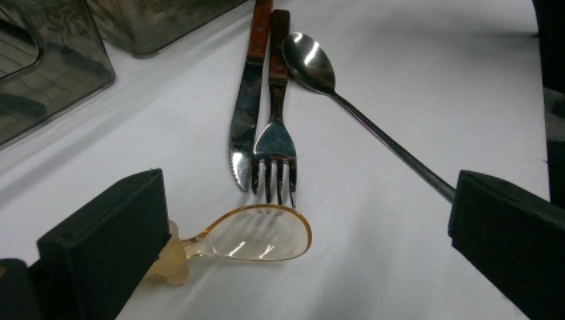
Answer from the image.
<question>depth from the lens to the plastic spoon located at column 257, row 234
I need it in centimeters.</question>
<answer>13.1 centimeters.</answer>
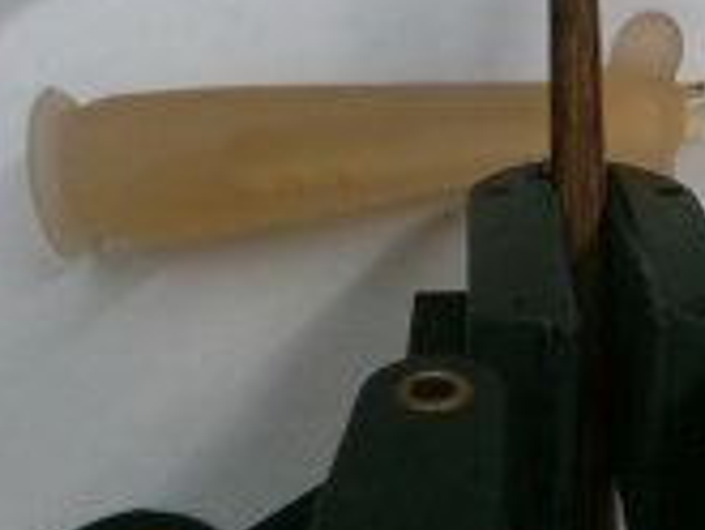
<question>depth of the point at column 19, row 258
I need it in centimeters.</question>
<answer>13.1 centimeters.</answer>
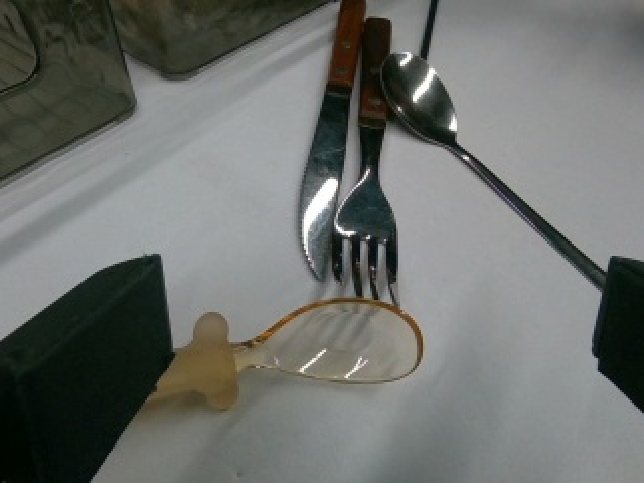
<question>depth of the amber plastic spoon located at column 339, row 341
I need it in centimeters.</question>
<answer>13.0 centimeters.</answer>
